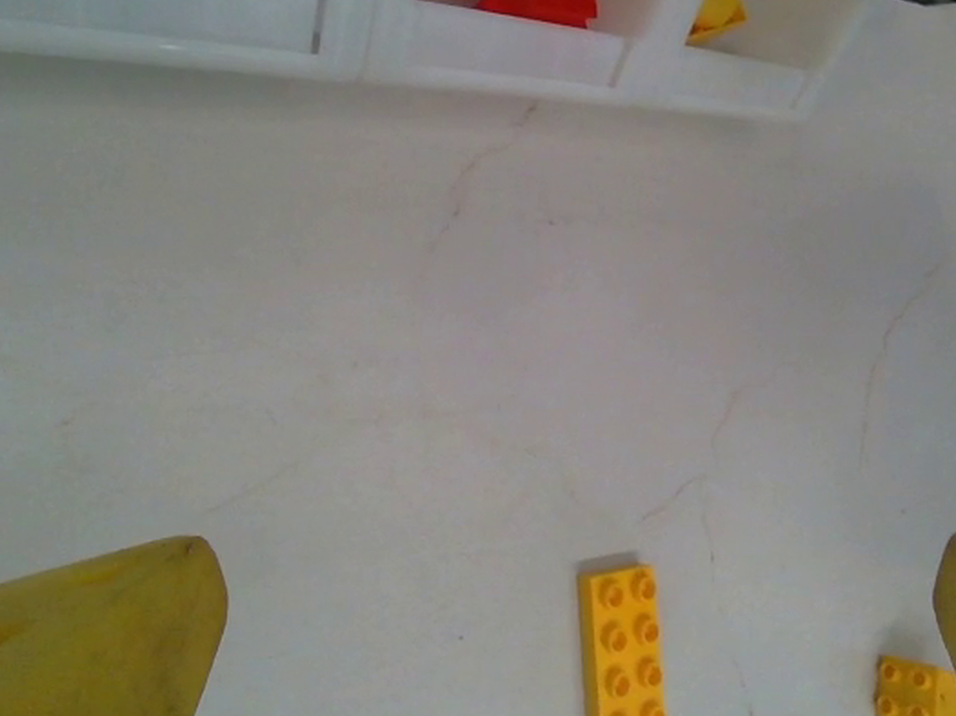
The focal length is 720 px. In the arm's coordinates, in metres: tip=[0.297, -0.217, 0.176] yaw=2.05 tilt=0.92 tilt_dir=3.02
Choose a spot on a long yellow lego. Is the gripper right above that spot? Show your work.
Long yellow lego: pixel (620, 655)
Going straight down, the gripper lands at: (269, 533)
Offset right in the image ≈ 0.129 m
Offset up in the image ≈ -0.048 m
Image right, in the arm's axes = (cos(yaw), sin(yaw)) = (cos(2.05), sin(2.05)) = (-0.461, 0.887)
Image up, in the arm's axes = (-sin(yaw), cos(yaw)) = (-0.887, -0.461)
Move = offset right * image right + offset up * image up = 0.129 * (-0.461, 0.887) + (-0.048) * (-0.887, -0.461) = (-0.017, 0.137) m
Target = tip + move = (0.297, -0.217) + (-0.017, 0.137) = (0.280, -0.080) m
Length of the move = sqrt((-0.017)^2 + 0.137^2) = 0.138 m
Lined up (within 0.02 m)? 0.138 >= 0.02, so no
